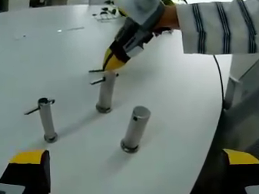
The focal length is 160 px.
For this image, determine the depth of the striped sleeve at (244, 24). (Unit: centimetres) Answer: roughly 24 cm
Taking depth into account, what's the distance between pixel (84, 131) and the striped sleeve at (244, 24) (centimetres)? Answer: roughly 34 cm
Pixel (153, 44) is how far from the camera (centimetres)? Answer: roughly 60 cm
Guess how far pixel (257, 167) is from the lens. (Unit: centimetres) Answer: roughly 7 cm
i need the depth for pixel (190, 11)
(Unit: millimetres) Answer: roughly 261 mm
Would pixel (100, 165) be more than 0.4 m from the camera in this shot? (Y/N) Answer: N
